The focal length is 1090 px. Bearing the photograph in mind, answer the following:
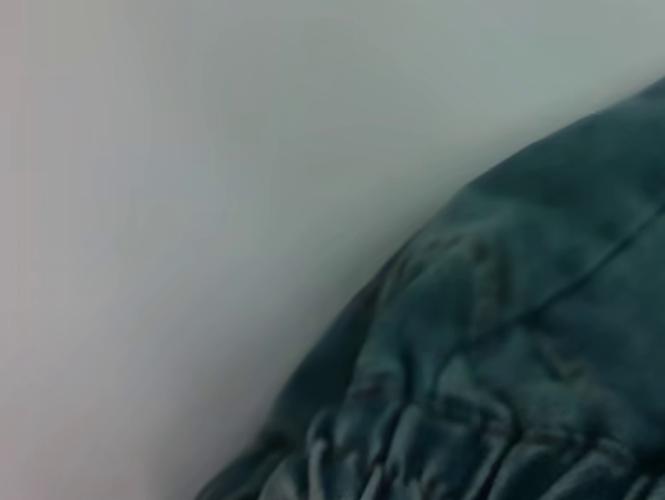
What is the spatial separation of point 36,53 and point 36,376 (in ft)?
0.373

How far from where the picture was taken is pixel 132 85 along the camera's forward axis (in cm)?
35.2

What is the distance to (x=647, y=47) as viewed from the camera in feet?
1.286

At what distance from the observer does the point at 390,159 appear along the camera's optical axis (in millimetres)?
349

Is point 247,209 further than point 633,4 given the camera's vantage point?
No

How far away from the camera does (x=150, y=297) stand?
31.0 cm

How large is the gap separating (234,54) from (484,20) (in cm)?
9.3

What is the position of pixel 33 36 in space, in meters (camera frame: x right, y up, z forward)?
(-0.095, 0.068, 0.357)

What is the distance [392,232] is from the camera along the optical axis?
332mm

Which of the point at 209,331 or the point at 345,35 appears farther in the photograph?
the point at 345,35

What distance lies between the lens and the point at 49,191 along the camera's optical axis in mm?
325

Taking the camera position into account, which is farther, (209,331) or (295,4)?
(295,4)

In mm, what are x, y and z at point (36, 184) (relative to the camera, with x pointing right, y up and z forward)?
(-85, 19, 326)

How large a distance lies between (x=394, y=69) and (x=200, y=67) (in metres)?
0.065

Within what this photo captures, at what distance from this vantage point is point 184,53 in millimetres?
362

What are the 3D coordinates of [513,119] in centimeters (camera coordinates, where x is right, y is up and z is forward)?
(6.1, 4.4, 36.5)

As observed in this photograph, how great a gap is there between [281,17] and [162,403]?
0.493 feet

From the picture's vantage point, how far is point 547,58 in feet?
1.256

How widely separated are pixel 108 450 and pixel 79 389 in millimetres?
19

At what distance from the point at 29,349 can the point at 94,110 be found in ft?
0.275

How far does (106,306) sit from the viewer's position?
30.7cm
